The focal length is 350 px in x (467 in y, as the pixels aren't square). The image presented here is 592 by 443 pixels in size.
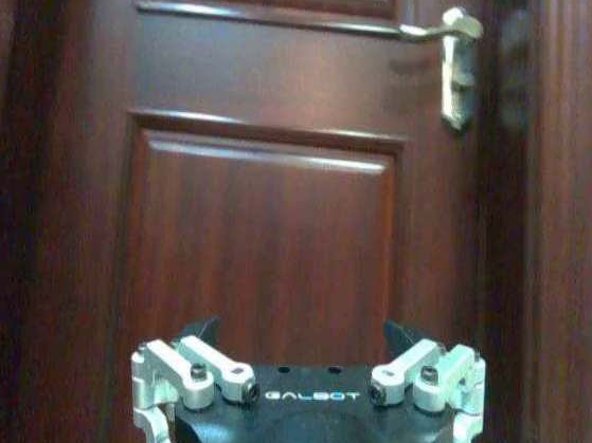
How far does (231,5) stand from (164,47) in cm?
11.8

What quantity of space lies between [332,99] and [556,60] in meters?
0.289

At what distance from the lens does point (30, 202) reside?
480 mm

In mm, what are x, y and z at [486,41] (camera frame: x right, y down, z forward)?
(299, -212, 538)

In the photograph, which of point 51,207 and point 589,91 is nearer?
point 589,91

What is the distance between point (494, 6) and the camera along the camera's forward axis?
1.741ft

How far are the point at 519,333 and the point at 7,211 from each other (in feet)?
2.232

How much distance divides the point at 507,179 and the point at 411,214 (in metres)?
0.131

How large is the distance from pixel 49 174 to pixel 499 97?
683 millimetres

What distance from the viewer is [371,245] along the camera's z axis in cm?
52.6

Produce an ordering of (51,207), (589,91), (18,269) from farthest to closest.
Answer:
(51,207)
(18,269)
(589,91)

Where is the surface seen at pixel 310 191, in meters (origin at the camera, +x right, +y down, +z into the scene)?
(0.023, -0.035, 0.528)

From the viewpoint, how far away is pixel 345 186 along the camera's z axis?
53.0 centimetres

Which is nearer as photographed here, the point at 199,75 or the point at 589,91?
the point at 589,91

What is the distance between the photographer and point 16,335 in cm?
47.4

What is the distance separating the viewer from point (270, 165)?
52.8 cm

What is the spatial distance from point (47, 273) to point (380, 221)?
0.510 meters

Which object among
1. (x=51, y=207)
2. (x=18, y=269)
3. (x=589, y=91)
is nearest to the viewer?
(x=589, y=91)

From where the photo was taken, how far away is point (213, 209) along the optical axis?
0.521 m

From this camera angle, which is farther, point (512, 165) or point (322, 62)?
point (322, 62)

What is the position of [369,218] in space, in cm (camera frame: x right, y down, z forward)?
(11.2, -0.4, 52.9)

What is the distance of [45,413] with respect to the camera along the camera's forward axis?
0.488m

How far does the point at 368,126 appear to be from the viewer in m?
0.536
